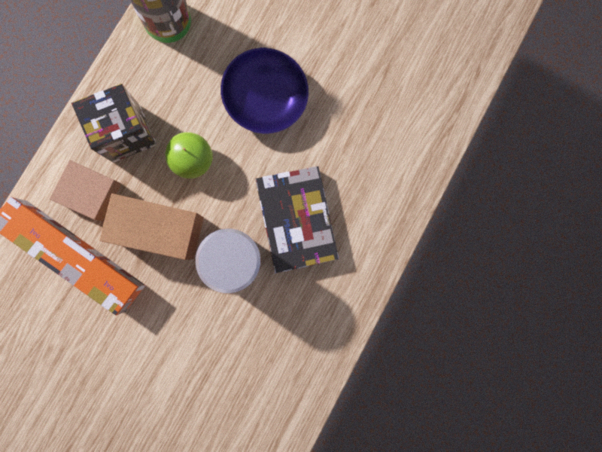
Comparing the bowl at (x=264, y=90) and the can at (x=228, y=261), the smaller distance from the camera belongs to the can.
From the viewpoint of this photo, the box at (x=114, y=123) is 518 mm away.
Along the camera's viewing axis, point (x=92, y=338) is 573 mm out.
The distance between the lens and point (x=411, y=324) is 1313 mm.
